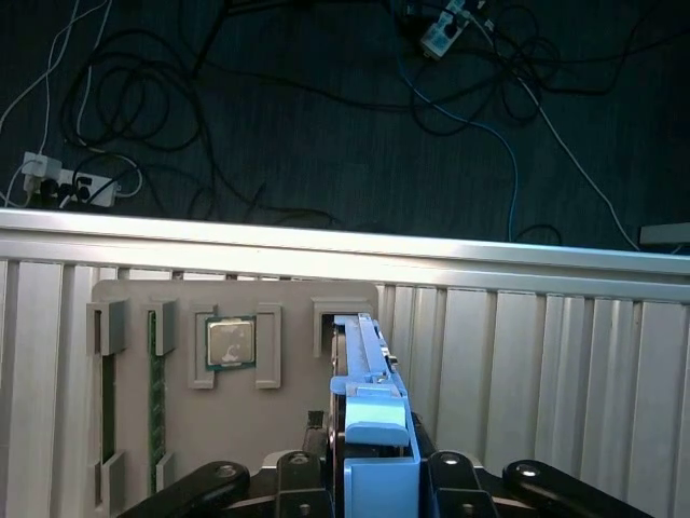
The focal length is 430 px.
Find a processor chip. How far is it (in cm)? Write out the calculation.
Location: (229, 334)
Edge pixels: (230, 317), (230, 367)
Size in pixels = 367 − 317 = 50 px
Physical size ≈ 3.6 cm
Depth = focal length × physical size ÷ size in pixels = 430 × 3.6 ÷ 50 = 31.0 cm
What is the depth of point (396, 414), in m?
0.120
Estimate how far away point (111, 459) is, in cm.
29.8
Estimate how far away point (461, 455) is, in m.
0.112
